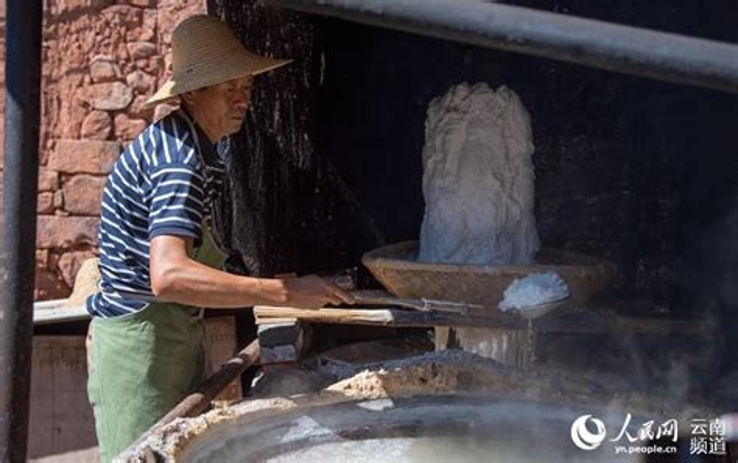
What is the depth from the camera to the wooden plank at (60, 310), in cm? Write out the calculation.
Edges: (33, 313), (85, 307)
Physical size across the view ~ 18.4 cm
Size in the image = sqrt((85 - 33)**2 + (313 - 307)**2) = 52 px
Focal length ~ 1030 px
Distance = focal length * physical size / size in the image = 1030 * 18.4 / 52 = 364.5 cm
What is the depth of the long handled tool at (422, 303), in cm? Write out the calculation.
Edges: (352, 295), (495, 310)
Physical size across the view ~ 33.5 cm
Size in the image = sqrt((495 - 352)**2 + (310 - 295)**2) = 144 px
Distance = focal length * physical size / size in the image = 1030 * 33.5 / 144 = 239.6 cm
